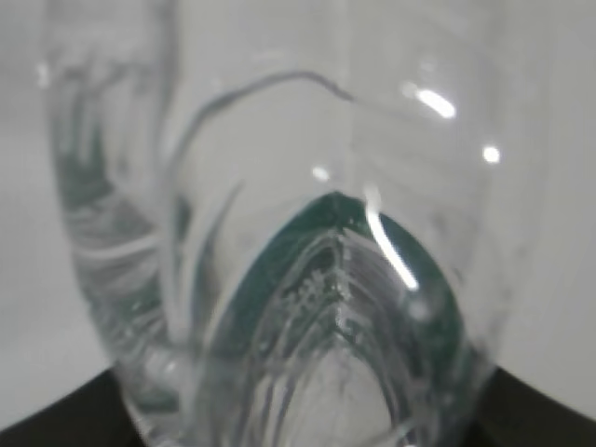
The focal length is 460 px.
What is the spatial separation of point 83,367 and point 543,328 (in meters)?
0.323

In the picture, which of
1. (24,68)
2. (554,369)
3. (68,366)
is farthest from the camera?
(554,369)

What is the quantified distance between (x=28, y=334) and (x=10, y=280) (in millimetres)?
32

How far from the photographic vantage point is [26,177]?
0.713ft

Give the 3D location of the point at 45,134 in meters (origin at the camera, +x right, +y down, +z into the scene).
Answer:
(-0.124, -0.035, 0.224)

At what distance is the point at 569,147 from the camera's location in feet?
1.209

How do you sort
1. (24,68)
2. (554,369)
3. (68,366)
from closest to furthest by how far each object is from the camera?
(24,68)
(68,366)
(554,369)

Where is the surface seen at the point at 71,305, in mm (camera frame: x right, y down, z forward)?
(-127, 55, 255)

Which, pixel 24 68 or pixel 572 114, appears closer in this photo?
pixel 24 68

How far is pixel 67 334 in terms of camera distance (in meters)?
0.255

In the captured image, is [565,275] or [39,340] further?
[565,275]

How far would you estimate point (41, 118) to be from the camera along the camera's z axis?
0.221m

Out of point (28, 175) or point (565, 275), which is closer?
point (28, 175)

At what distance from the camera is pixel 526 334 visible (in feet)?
1.174

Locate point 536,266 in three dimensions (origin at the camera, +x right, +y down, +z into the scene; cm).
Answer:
(18.5, 4.7, 36.0)

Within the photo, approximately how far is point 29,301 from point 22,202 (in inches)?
1.97

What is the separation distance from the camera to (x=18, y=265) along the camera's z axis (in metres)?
0.218

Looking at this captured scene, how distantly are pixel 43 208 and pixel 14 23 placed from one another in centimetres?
8.5

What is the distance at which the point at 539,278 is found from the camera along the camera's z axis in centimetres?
35.9

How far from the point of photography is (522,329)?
359mm

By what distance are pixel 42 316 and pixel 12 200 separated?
6.4cm

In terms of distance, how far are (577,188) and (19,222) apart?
383 millimetres

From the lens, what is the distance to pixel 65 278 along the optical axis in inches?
9.78
